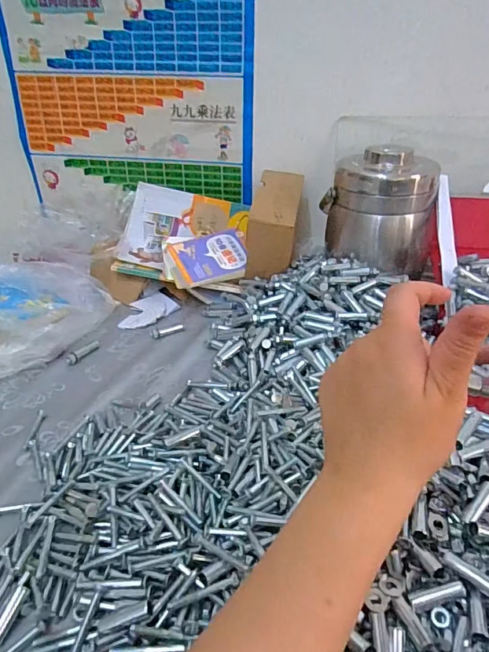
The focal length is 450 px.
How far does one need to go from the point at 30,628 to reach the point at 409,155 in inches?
26.94

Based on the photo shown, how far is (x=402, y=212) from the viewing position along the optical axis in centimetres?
66.2

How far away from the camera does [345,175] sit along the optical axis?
670 mm

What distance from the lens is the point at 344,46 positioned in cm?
72.6

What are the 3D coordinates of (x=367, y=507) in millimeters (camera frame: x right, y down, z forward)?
(60, 89, 222)

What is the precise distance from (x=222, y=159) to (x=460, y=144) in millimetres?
417

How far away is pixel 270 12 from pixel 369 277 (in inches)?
17.65

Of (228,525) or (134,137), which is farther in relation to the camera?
(134,137)

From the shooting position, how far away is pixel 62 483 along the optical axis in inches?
17.23

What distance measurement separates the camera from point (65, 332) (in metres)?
0.65

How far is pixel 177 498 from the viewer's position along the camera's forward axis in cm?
40.9

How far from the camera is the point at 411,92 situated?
29.69 inches

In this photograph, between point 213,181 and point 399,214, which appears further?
point 213,181

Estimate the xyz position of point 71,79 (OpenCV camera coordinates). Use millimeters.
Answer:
(-317, -451, 830)

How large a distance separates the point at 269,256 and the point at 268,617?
1.836 feet

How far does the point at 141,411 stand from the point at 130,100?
59.6cm

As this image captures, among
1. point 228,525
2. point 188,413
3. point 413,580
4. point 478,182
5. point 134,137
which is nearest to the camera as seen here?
point 413,580

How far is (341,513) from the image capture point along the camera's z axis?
22.5 cm

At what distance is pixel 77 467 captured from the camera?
457 millimetres

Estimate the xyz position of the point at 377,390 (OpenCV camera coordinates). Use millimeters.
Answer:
(68, 33, 233)

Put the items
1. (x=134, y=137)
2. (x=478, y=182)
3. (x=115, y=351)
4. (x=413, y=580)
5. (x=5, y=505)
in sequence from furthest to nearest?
(x=134, y=137) → (x=478, y=182) → (x=115, y=351) → (x=5, y=505) → (x=413, y=580)

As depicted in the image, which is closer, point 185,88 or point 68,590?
point 68,590

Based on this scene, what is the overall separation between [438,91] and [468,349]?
0.70 meters
